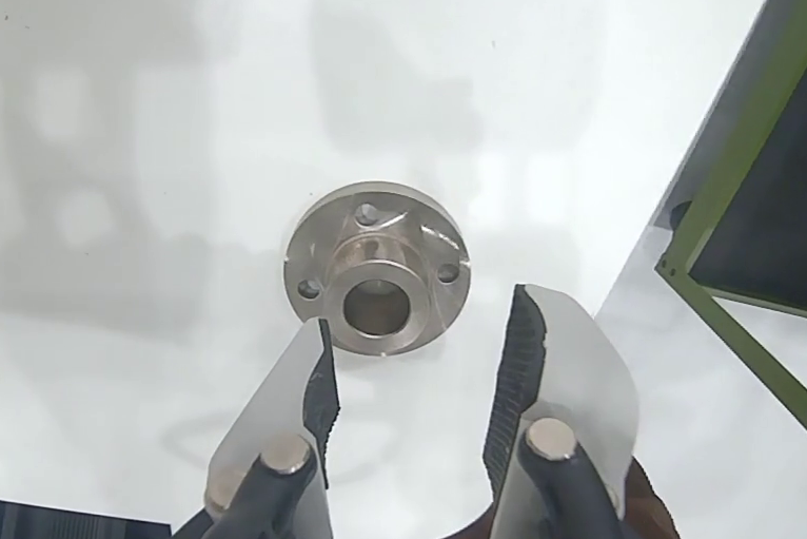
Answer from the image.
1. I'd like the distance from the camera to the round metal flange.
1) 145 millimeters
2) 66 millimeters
1
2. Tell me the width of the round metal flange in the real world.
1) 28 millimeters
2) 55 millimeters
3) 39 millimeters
2
